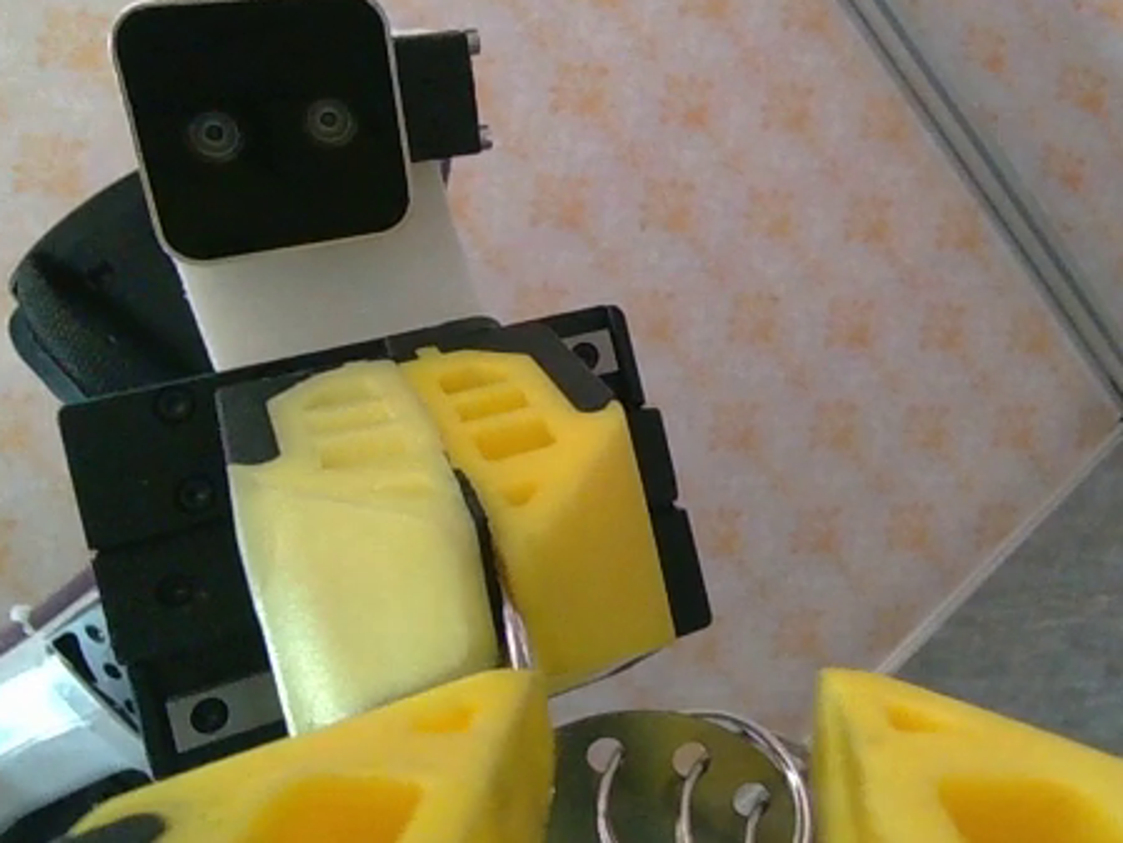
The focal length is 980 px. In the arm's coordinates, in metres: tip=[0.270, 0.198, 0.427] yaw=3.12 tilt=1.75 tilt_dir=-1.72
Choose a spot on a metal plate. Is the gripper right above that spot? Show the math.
Metal plate: pixel (649, 784)
Spot straight below the gripper: (767, 816)
Gap right in the picture ≈ -0.011 m
Gap up in the picture ≈ 0.008 m
Picture right, in the arm's axes = (cos(yaw), sin(yaw)) = (cos(3.12), sin(3.12)) = (-1.000, 0.022)
Picture up, in the arm's axes = (-sin(yaw), cos(yaw)) = (-0.022, -1.000)
Move = gap right × picture right + gap up × picture up = -0.011 × (-1.000, 0.022) + 0.008 × (-0.022, -1.000) = (0.011, -0.008) m
Goal = tip + move = (0.270, 0.198) + (0.011, -0.008) = (0.281, 0.190) m
Distance to move = √(0.011² + (-0.008)²) = 0.014 m
Lined up (within 0.02 m)? 0.014 < 0.02, so yes
